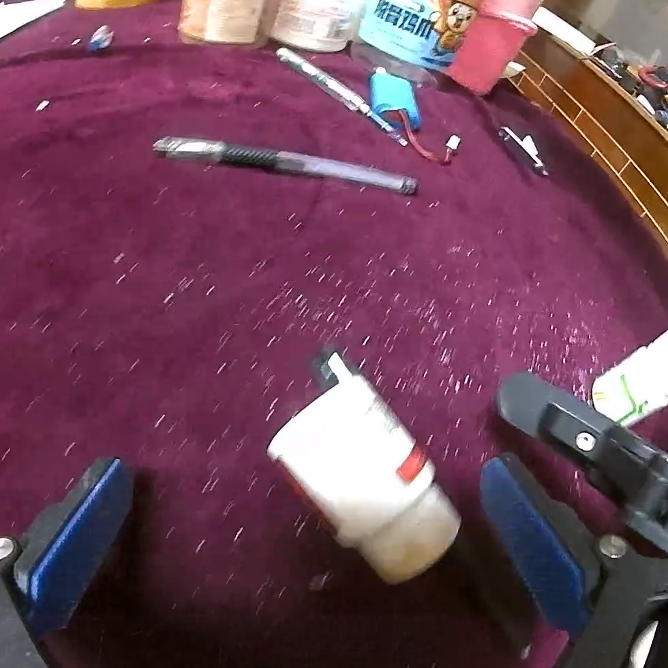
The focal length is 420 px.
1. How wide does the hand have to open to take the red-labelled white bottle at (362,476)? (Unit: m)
0.033
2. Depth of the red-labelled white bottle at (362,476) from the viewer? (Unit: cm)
10.6
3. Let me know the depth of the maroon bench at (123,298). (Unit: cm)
14.9
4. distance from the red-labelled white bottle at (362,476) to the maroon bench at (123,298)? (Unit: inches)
4.2
